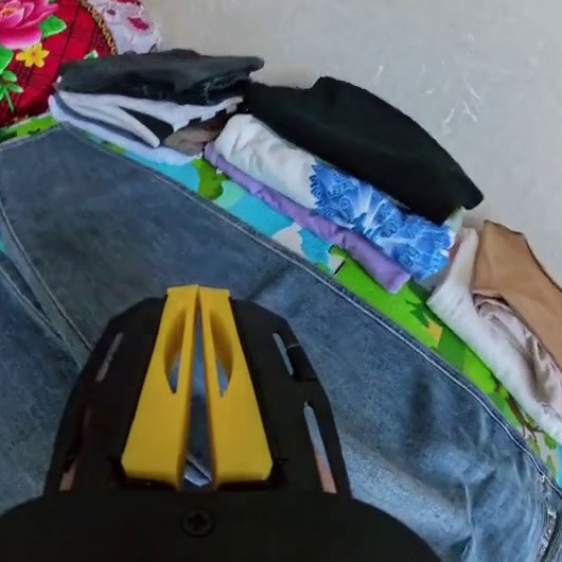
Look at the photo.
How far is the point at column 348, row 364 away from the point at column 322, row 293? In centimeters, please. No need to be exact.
9 centimeters
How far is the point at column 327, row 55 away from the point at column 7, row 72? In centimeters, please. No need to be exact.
71 centimeters
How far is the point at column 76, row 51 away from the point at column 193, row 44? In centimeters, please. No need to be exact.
33 centimeters
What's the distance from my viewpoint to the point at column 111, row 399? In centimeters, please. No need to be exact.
6 centimeters
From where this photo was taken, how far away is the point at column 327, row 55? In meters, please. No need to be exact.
0.58 meters
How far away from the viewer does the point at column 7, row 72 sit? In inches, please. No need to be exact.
14 inches
